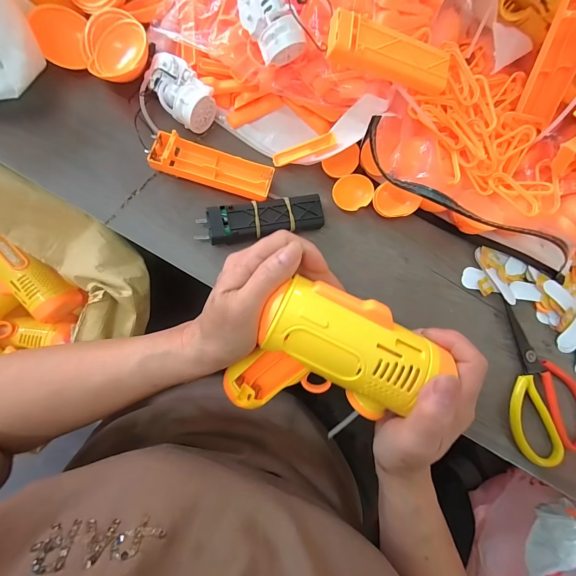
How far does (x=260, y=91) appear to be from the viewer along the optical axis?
0.29 meters

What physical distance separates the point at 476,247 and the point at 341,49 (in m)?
0.23

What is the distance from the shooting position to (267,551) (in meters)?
0.17

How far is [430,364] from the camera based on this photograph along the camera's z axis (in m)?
0.20

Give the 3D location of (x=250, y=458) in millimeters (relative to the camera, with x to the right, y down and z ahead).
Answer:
(-32, 146, 262)

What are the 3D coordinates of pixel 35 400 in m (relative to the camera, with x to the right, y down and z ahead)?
(-0.173, 0.077, 0.209)

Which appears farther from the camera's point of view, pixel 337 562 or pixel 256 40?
pixel 256 40

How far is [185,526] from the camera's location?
16.4 cm

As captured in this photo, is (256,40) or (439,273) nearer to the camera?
(256,40)

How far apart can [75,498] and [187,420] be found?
0.402ft

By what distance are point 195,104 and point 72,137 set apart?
0.12 metres

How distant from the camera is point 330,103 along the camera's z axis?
0.30 metres

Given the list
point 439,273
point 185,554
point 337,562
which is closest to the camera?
point 185,554

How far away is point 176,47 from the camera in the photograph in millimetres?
297

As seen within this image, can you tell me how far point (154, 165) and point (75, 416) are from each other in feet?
0.70

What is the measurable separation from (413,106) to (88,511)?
381 millimetres

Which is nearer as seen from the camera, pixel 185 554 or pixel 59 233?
pixel 185 554

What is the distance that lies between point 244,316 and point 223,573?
0.431 feet

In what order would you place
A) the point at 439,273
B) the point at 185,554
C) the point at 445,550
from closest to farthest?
the point at 185,554 → the point at 445,550 → the point at 439,273

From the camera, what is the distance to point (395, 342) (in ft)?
0.67

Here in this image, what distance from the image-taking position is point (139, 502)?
168 mm

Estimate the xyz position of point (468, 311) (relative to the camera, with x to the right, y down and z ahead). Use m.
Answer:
(0.190, 0.025, 0.321)

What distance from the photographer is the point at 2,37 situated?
0.823 feet
